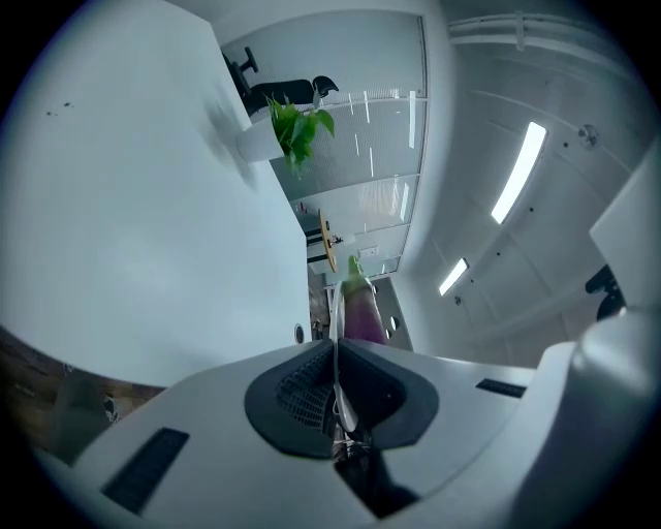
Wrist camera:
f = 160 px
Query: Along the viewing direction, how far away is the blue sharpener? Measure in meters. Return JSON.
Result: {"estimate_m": null}
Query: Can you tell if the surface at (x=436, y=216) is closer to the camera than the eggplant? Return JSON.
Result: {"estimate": false}
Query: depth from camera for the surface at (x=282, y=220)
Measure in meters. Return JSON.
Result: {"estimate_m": 0.51}
